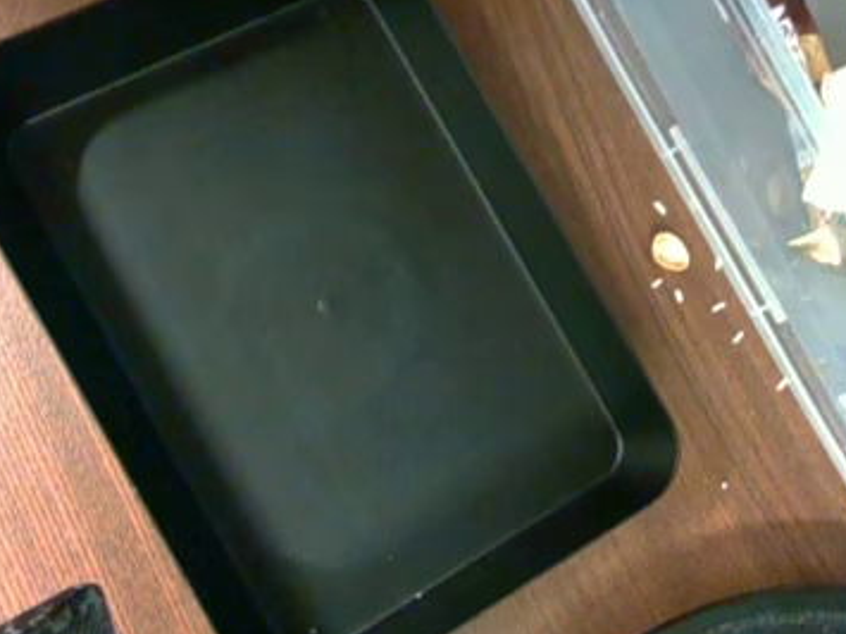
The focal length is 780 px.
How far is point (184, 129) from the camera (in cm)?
32.8
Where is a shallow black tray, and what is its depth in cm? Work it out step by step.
Pixel: (344, 351)
Opposite edges: (96, 411), (523, 169)
Size in pixels = sqrt((523 - 96)**2 + (411 - 169)**2) = 491 px
Physical size ~ 19.5 cm
Depth = focal length * physical size / size in pixels = 780 * 19.5 / 491 = 31.0 cm
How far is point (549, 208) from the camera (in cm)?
32.4
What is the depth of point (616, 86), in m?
0.370
